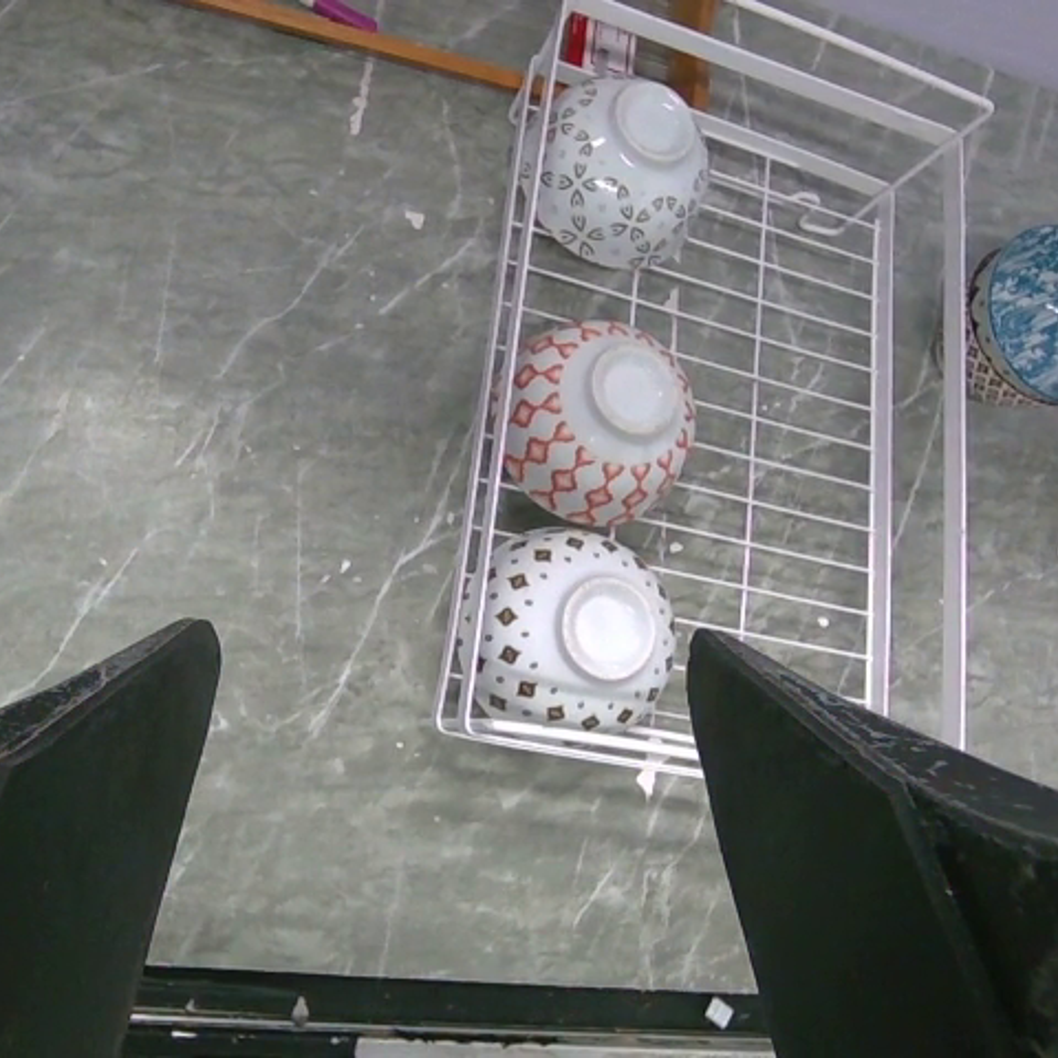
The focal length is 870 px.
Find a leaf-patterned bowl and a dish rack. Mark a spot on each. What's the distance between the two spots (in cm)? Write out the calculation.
Leaf-patterned bowl: pixel (622, 181), depth ~ 46.8 cm
Dish rack: pixel (770, 545), depth ~ 55.2 cm
Offset across the image ~ 22.8 cm
Depth offset = 55.2 - 46.8 = 8.4 cm
Total distance = sqrt(offset across the image**2 + depth offset**2) = sqrt(22.8**2 + 8.4**2) = 24.3 cm
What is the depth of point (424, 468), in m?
0.50
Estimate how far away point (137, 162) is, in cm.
49.3
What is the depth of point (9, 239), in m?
0.47
